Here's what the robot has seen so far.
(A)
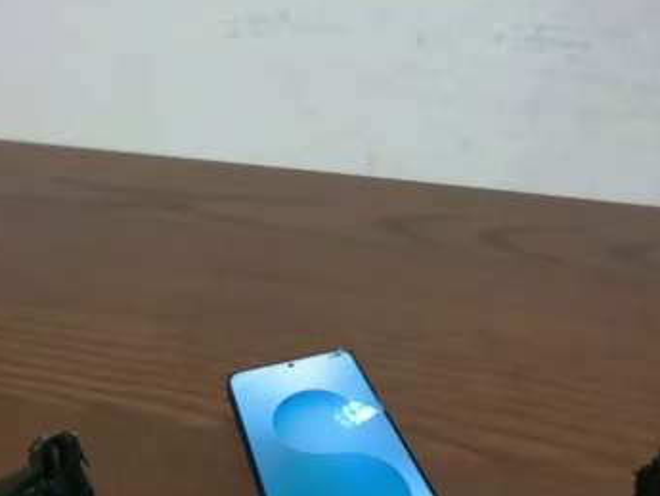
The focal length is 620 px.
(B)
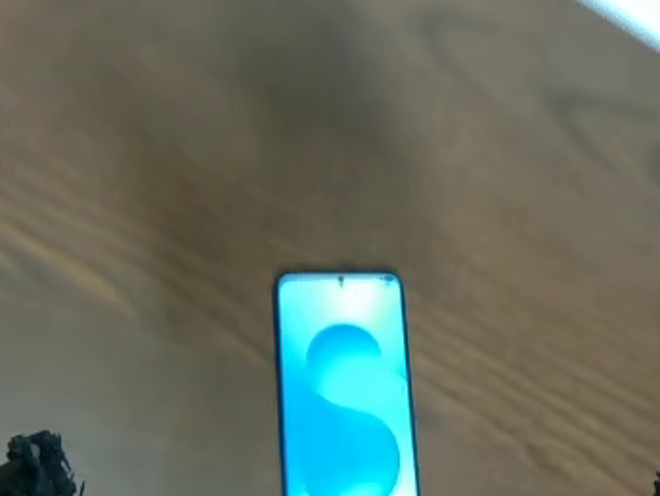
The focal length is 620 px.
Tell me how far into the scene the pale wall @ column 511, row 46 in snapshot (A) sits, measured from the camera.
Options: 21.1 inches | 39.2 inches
21.1 inches
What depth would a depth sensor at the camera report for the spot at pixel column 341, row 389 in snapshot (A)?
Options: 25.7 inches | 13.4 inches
13.4 inches
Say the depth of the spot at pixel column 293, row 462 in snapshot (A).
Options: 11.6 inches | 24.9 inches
11.6 inches
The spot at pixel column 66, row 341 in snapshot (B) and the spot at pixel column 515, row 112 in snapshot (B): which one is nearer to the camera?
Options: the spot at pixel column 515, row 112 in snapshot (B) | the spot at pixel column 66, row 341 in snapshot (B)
the spot at pixel column 66, row 341 in snapshot (B)
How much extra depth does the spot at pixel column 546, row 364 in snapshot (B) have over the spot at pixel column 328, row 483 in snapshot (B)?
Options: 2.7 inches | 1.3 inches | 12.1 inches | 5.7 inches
2.7 inches
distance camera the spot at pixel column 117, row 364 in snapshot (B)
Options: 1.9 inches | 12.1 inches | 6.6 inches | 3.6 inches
12.1 inches
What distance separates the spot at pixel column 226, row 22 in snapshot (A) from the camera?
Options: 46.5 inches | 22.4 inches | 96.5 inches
22.4 inches
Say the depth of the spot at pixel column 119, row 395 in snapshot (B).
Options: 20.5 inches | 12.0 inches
12.0 inches
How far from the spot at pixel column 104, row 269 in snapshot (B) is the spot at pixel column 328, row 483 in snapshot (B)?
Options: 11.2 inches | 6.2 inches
6.2 inches
